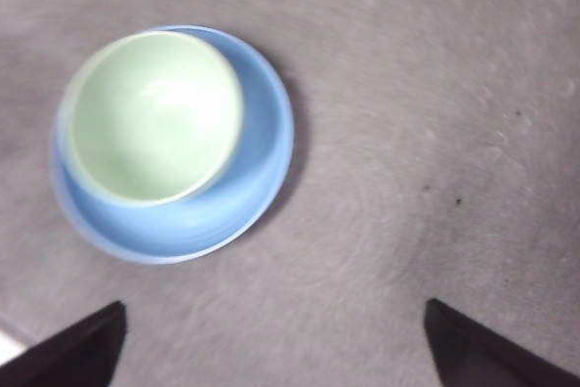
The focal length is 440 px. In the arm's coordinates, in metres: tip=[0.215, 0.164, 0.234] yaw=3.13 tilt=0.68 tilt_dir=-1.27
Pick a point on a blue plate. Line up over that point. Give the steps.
Blue plate: at (166, 234)
Going straight down, the gripper lands at: (343, 326)
Gap right in the image ≈ -0.137 m
Gap up in the image ≈ 0.069 m
Image right, in the arm's axes = (cos(yaw), sin(yaw)) = (cos(3.13), sin(3.13)) = (-1.000, 0.012)
Image up, in the arm's axes = (-sin(yaw), cos(yaw)) = (-0.012, -1.000)
Move = gap right × image right + gap up × image up = -0.137 × (-1.000, 0.012) + 0.069 × (-0.012, -1.000) = (0.136, -0.071) m
Target = tip + move = (0.215, 0.164) + (0.136, -0.071) = (0.351, 0.093) m
Length of the move = √(0.136² + (-0.071)²) = 0.153 m
Lined up before the move (within 0.02 m)? 0.153 ≥ 0.02, so no
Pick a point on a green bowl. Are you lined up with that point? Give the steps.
Green bowl: at (151, 109)
Going straight down, the gripper lands at: (343, 326)
Gap right in the image ≈ -0.152 m
Gap up in the image ≈ 0.173 m
Image right, in the arm's axes = (cos(yaw), sin(yaw)) = (cos(3.13), sin(3.13)) = (-1.000, 0.012)
Image up, in the arm's axes = (-sin(yaw), cos(yaw)) = (-0.012, -1.000)
Move = gap right × image right + gap up × image up = -0.152 × (-1.000, 0.012) + 0.173 × (-0.012, -1.000) = (0.150, -0.175) m
Target = tip + move = (0.215, 0.164) + (0.150, -0.175) = (0.365, -0.011) m
Length of the move = √(0.150² + (-0.175)²) = 0.230 m
Lined up (within 0.02 m)? 0.230 ≥ 0.02, so no
